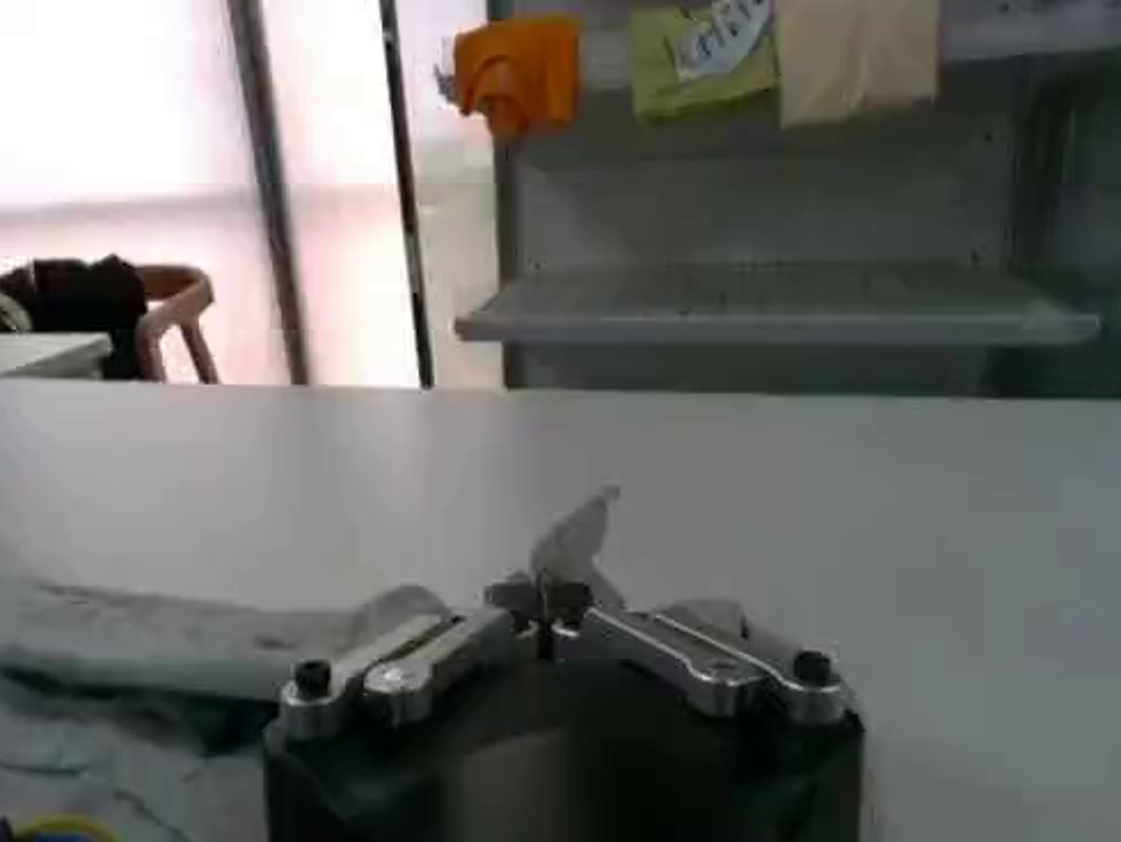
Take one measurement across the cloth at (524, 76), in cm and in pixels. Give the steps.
Physical span ≈ 18.4 cm
Edge pixels: (456, 76), (579, 76)
Span in pixels = 579 - 456 = 123 px
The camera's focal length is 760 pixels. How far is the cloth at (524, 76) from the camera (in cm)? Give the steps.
Distance from the camera = focal length · physical span / span in pixels = 760 · 18.4 / 123 = 113.7 cm
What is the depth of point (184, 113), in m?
1.938
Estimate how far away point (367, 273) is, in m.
1.926
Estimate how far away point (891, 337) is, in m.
1.058
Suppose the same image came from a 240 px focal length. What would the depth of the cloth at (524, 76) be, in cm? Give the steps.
Distance from the camera = focal length · physical span / span in pixels = 240 · 18.4 / 123 = 35.9 cm
